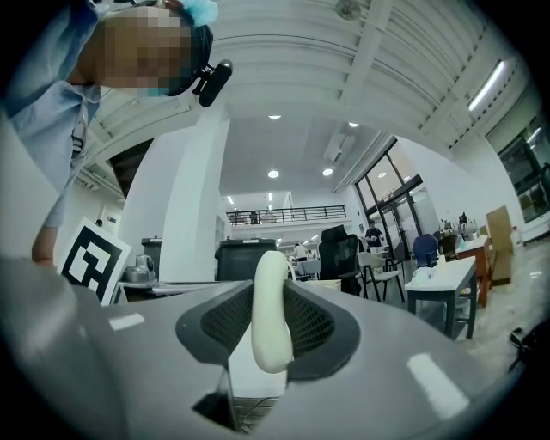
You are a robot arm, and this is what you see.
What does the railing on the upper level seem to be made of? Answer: It seems to be made of dark metal.
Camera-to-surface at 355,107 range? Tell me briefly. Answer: Approximately 1.127 m.
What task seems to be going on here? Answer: A gripper seems to be holding or picking up a pale, elongated object.
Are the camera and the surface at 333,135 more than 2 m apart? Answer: Yes
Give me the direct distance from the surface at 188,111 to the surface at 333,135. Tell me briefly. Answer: They're about 4.764 m apart.
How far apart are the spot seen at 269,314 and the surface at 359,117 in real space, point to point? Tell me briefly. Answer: Roughly 2.092 m in a straight line.
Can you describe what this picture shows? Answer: A fisheye view shows a gripper with a pale, elongated object between its dark jaws, with a person leaning in at the left and a bright, high-ceilinged room with chairs and tables behind.
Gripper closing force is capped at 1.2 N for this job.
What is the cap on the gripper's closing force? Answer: The closing force is capped at 1.2 N.
